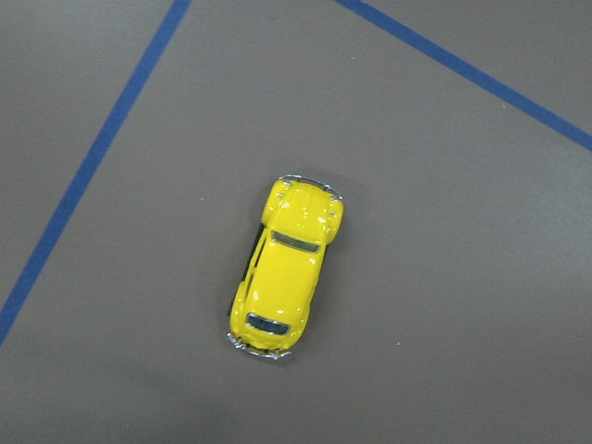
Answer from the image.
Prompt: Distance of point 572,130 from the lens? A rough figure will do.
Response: 303 millimetres.

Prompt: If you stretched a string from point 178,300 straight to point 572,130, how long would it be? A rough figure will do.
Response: 296 millimetres.

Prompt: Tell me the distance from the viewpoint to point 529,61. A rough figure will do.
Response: 301 millimetres.

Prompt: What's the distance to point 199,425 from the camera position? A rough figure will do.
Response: 280 millimetres.

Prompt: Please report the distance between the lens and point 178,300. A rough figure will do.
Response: 279 millimetres.

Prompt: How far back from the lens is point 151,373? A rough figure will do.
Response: 278 millimetres.

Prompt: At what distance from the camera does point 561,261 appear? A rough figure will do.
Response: 303 millimetres.

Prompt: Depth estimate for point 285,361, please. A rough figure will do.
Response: 285 millimetres.

